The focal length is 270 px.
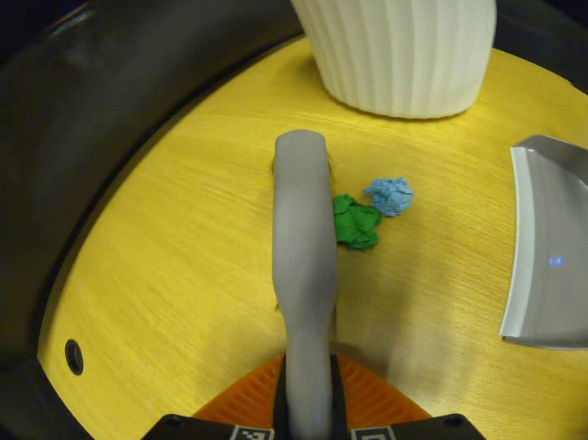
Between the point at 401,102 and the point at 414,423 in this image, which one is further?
the point at 401,102

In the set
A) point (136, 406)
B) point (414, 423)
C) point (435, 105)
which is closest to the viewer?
point (414, 423)

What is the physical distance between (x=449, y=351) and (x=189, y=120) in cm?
38.0

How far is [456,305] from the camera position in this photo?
4.94 inches

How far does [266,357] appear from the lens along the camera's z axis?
0.132 metres

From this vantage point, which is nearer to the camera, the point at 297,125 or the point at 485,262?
the point at 485,262

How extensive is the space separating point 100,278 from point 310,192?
0.722ft

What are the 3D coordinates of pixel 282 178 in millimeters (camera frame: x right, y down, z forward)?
(-6, -26, 141)

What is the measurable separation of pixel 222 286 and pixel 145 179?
18.0 cm

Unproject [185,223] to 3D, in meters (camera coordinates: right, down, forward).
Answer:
(-0.089, 0.001, 0.201)

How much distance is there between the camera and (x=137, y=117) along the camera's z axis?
268 mm

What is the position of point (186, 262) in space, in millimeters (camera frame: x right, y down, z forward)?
(-81, 34, 180)

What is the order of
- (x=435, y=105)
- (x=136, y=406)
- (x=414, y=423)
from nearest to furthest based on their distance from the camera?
(x=414, y=423) → (x=136, y=406) → (x=435, y=105)

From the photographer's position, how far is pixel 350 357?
12.7cm

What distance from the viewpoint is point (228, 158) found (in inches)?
9.17

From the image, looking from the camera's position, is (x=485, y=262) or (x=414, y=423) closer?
(x=414, y=423)

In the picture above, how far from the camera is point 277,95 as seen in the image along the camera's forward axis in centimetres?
28.6

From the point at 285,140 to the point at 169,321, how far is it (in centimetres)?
15.9

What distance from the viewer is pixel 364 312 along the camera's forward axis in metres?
0.139

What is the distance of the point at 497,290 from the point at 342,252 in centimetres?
10.8

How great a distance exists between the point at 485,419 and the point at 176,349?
8.45 inches

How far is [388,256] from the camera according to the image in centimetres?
15.3

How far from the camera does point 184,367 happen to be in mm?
137
